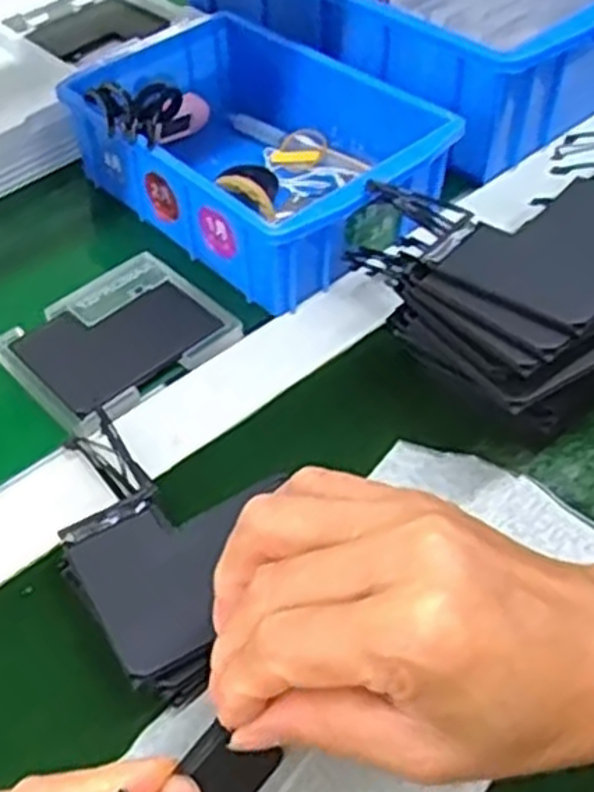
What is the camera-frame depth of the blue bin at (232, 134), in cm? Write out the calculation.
Edges: (73, 73), (344, 275)
Physical size across the line of sight: about 19.3 cm
Size in the image = sqrt((344 - 73)^2 + (275 - 73)^2) = 338 px
Focal length: about 890 px
Depth = focal length * physical size / size in the image = 890 * 19.3 / 338 = 50.8 cm
